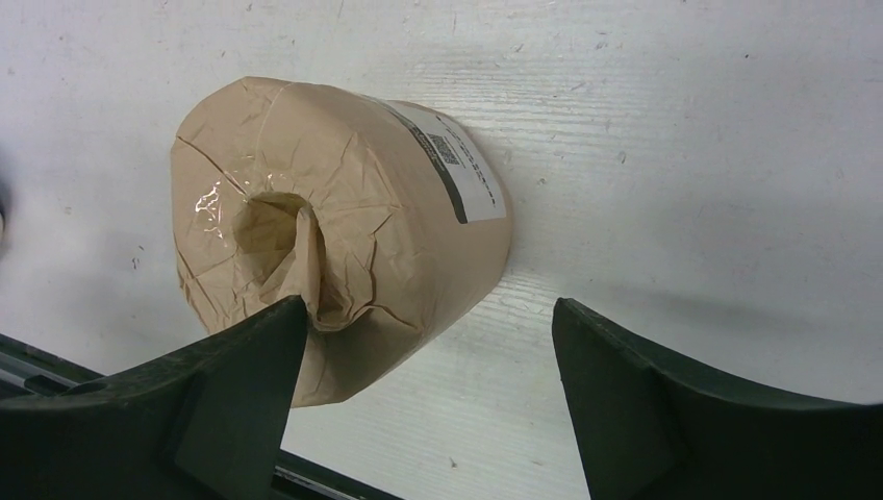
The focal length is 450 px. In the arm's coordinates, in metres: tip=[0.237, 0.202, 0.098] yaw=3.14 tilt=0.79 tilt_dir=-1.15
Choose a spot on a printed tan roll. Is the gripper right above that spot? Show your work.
Printed tan roll: pixel (342, 205)
Where the gripper would land: (429, 304)
Gap right in the image ≈ -0.019 m
Gap up in the image ≈ 0.034 m
Image right, in the arm's axes = (cos(yaw), sin(yaw)) = (cos(3.14), sin(3.14)) = (-1.000, 0.002)
Image up, in the arm's axes = (-sin(yaw), cos(yaw)) = (-0.002, -1.000)
Move = gap right · image right + gap up · image up = -0.019 · (-1.000, 0.002) + 0.034 · (-0.002, -1.000) = (0.019, -0.034) m
Target = tip + move = (0.237, 0.202) + (0.019, -0.034) = (0.256, 0.168) m
Length of the move = √(0.019² + (-0.034)²) = 0.039 m
Lined up (within 0.02 m)? 0.039 ≥ 0.02, so no
